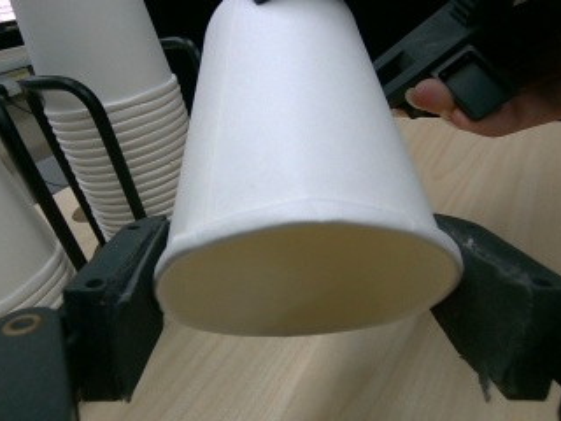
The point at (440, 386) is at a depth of 15 cm.
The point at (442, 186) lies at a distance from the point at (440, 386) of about 16 cm.
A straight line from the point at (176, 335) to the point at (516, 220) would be 21 cm long.
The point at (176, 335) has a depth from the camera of 20 cm.
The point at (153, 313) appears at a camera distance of 8 cm.
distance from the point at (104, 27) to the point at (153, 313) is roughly 15 cm
